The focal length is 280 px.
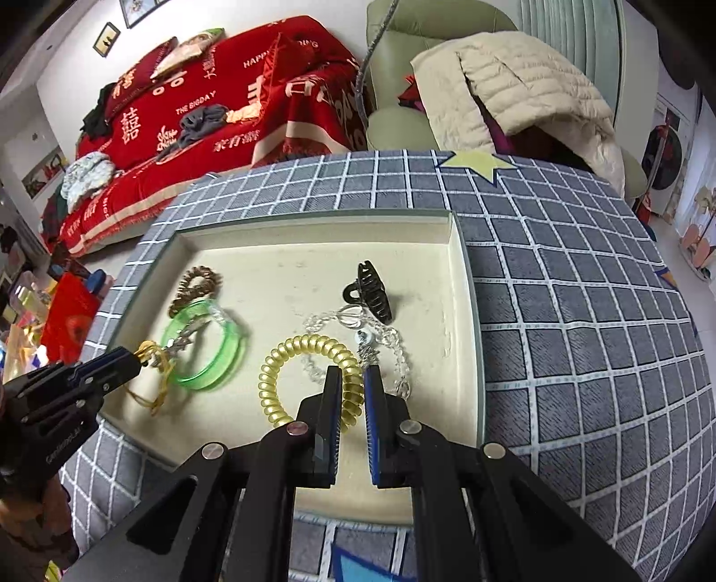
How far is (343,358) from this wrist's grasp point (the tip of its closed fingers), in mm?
12

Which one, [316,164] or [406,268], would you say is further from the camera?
[316,164]

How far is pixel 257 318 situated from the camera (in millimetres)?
209

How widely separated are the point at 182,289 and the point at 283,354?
0.526ft

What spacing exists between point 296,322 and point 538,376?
0.580ft

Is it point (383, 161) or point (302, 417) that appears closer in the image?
point (302, 417)

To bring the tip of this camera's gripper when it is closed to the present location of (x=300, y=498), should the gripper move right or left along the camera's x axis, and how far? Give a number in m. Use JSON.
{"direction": "left", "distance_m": 0.030}

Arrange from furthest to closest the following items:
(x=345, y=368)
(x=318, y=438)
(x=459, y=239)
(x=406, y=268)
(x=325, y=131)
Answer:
(x=325, y=131) > (x=406, y=268) > (x=459, y=239) > (x=345, y=368) > (x=318, y=438)

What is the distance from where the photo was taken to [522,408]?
0.140 metres

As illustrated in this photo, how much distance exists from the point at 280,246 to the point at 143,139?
1950 mm

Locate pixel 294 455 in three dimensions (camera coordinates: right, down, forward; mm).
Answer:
(-15, 41, 66)

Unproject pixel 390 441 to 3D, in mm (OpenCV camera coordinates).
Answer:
(11, 38, 70)

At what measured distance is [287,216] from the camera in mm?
236

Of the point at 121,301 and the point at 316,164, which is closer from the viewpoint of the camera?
the point at 121,301

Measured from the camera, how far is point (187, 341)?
196 millimetres

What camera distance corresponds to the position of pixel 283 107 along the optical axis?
0.677 metres

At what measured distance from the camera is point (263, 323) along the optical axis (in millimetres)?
205

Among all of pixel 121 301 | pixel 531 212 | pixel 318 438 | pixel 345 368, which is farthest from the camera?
pixel 121 301

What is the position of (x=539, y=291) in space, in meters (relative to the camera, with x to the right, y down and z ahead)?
(0.154, -0.012, 0.186)

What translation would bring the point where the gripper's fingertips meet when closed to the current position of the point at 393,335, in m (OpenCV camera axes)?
(0.028, -0.017, 0.054)

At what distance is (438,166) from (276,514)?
0.372 metres

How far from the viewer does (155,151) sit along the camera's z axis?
1234 mm

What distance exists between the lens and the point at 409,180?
29.8cm

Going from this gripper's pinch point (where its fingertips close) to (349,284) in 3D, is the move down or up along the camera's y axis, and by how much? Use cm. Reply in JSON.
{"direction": "up", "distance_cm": 5.1}

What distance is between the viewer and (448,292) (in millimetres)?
198

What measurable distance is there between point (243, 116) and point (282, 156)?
22.87 inches

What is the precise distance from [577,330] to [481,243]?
0.115 m
